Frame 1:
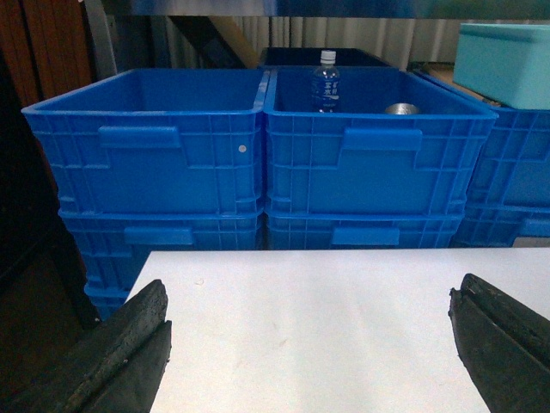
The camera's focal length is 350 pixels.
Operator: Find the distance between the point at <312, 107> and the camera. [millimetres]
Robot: About 784 millimetres
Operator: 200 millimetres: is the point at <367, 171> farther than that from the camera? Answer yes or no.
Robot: Yes
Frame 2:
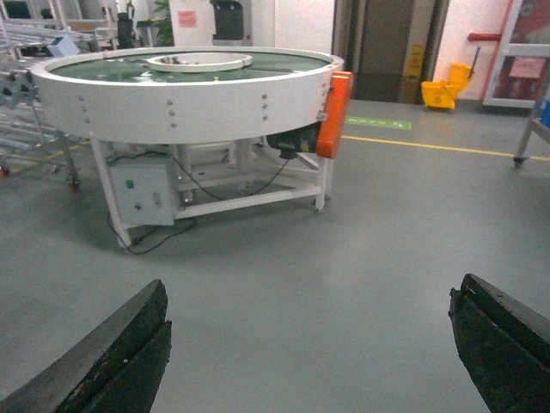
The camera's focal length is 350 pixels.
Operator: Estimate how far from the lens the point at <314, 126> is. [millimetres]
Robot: About 1741 millimetres
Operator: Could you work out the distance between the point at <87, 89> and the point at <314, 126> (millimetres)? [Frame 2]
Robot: About 1001 millimetres
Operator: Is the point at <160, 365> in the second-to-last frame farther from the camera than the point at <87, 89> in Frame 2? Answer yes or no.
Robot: No
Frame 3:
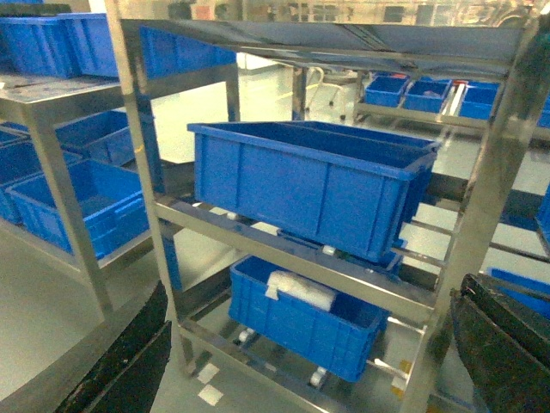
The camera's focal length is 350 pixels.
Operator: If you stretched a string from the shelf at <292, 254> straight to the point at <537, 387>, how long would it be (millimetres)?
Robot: About 562 millimetres
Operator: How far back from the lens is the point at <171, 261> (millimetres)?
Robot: About 897 millimetres
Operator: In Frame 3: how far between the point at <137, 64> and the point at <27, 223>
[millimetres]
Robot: About 850 millimetres
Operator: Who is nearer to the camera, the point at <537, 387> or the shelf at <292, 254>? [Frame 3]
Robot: The point at <537, 387>
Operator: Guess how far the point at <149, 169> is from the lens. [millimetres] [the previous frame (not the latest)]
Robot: About 1499 millimetres
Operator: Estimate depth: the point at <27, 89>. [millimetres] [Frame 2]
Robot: About 1883 millimetres
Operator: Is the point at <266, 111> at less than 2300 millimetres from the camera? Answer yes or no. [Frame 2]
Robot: Yes
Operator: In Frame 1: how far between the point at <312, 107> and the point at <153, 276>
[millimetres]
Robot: About 511 millimetres
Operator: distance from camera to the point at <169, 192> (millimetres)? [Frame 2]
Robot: About 1577 millimetres
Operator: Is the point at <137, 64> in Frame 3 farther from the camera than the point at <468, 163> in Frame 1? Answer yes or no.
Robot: Yes
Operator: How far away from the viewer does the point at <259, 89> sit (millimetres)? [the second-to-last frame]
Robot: About 1390 millimetres
